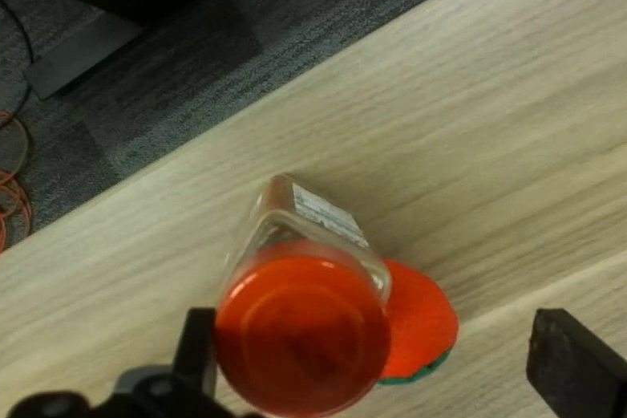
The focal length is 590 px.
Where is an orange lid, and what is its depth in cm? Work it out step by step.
Pixel: (303, 329)
Edges: (223, 369), (376, 293)
Size in the image = sqrt((376 - 223)^2 + (369 - 293)^2) = 171 px
Actual size: about 4.2 cm
Depth = focal length * actual size / size in the image = 590 * 4.2 / 171 = 14.5 cm
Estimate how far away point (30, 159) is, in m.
1.320
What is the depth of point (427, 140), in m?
0.233
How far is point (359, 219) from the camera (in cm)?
24.3
